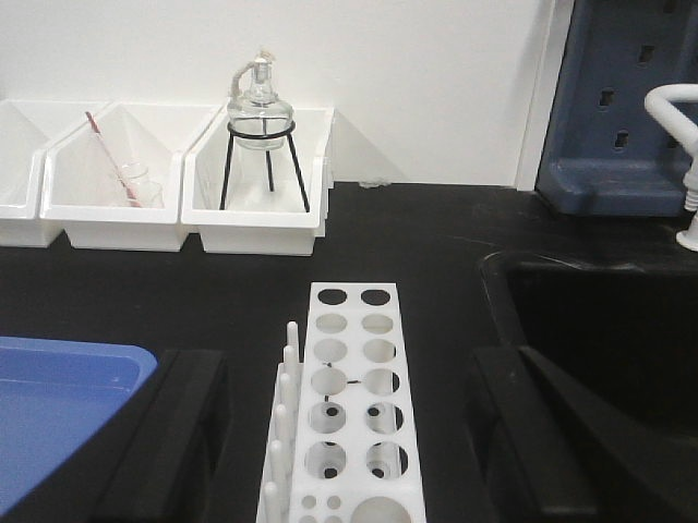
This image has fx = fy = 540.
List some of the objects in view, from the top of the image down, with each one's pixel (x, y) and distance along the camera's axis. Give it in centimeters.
1. white faucet: [659, 102], 54.3 cm
2. glass alcohol burner: [260, 111], 62.7 cm
3. white plastic bin: [29, 128], 78.2 cm
4. white plastic bin: [158, 137], 78.6 cm
5. white plastic bin: [255, 219], 59.7 cm
6. black sink: [611, 351], 68.3 cm
7. blue plastic tray: [55, 396], 45.9 cm
8. white test tube rack: [341, 444], 30.9 cm

